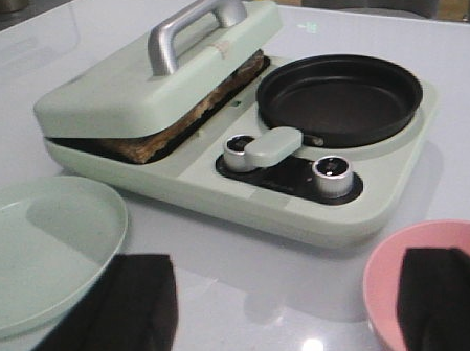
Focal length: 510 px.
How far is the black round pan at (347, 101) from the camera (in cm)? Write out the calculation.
Actual size: about 15.6 cm
Edge pixels: (258, 101), (420, 101)
Size in the image = 420 - 258 = 162 px
Distance from the camera = focal length * actual size / size in the image = 510 * 15.6 / 162 = 49.1 cm
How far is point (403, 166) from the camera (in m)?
0.438
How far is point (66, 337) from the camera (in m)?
0.079
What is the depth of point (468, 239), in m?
0.377
